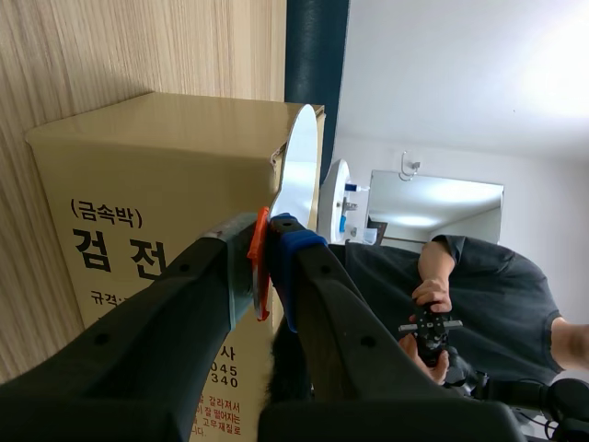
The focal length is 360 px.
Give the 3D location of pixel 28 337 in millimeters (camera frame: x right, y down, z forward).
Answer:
(-120, 52, 156)

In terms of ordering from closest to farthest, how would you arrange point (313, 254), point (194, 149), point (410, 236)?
point (313, 254), point (194, 149), point (410, 236)

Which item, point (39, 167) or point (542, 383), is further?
point (542, 383)

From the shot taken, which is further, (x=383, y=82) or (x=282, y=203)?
(x=383, y=82)

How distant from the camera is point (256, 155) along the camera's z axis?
12.0 cm

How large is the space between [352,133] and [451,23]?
54.48 inches

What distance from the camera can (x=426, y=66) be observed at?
188.0 centimetres

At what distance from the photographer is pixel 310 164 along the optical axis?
6.75 inches

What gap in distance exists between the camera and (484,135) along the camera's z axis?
2498 millimetres

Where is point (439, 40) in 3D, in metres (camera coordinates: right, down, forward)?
(0.651, -0.831, 1.666)

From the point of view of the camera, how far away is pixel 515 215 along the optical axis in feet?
8.74

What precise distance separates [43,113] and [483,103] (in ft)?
7.78

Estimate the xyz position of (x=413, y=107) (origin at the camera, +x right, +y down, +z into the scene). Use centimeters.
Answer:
(72.8, -71.6, 230.2)

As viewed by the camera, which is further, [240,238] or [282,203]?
[282,203]

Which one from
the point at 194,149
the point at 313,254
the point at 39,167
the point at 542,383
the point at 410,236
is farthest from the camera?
the point at 410,236

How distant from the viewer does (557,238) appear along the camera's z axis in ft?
8.48

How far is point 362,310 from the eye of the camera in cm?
6.9

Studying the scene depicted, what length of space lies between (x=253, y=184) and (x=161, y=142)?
3.8 centimetres

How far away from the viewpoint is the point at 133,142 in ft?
0.42

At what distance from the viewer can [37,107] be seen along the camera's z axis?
0.14 meters

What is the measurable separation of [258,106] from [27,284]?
5.28 inches

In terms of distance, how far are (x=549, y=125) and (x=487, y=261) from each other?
69.67 inches

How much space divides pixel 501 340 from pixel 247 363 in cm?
98.1
